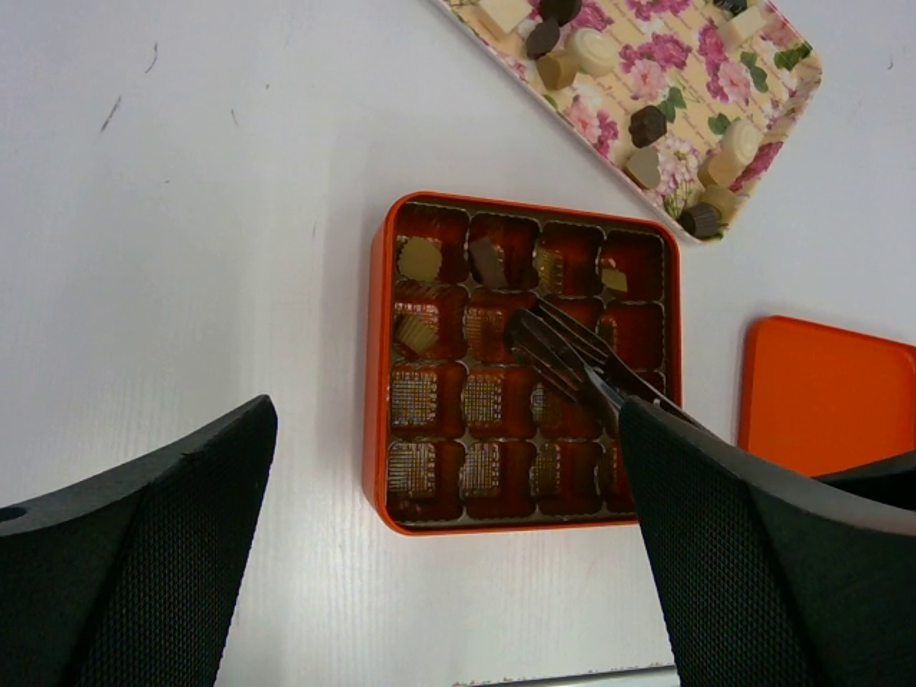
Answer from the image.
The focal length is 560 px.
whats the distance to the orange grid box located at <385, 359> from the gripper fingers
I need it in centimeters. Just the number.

14.4

